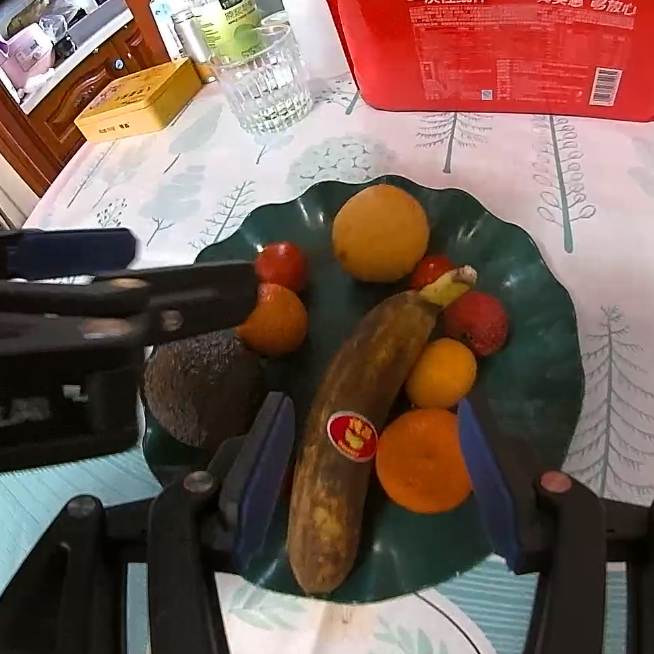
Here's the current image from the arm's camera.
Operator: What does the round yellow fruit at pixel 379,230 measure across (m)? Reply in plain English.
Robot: The round yellow fruit at pixel 379,230 is roughly 0.050 m across.
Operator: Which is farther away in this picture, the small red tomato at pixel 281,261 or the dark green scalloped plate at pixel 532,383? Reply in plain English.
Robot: In terms of distance to the camera, between the small red tomato at pixel 281,261 and the dark green scalloped plate at pixel 532,383 the larger belongs to the small red tomato.
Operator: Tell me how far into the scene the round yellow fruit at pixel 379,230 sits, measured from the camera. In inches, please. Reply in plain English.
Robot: The round yellow fruit at pixel 379,230 lies at roughly 8.2 in from the camera.
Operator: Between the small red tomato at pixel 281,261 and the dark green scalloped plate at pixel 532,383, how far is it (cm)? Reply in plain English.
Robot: A string stretched from the dark green scalloped plate at pixel 532,383 to the small red tomato at pixel 281,261 would measure 15.2 cm.
